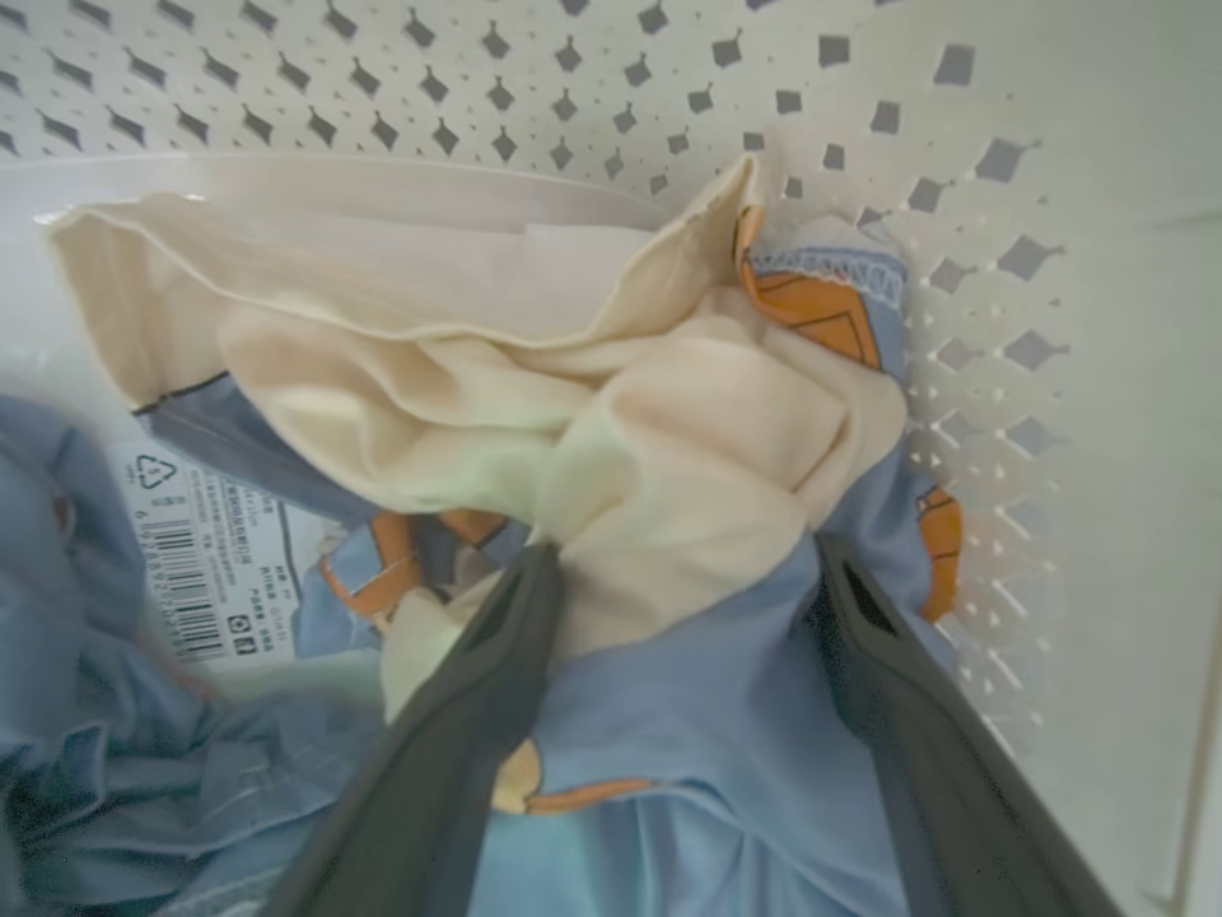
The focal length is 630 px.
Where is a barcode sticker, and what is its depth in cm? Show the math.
Location: (210, 562)
Endpoints: (168, 634), (238, 485)
Apparent size = √((238 − 168)² + (634 − 485)²) = 165 px
True size ≈ 3.8 cm
Distance from the camera = focal length × true size / apparent size = 630 × 3.8 / 165 = 14.5 cm
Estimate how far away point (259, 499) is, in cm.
14.2
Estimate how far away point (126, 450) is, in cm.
13.4
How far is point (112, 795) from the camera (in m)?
0.12
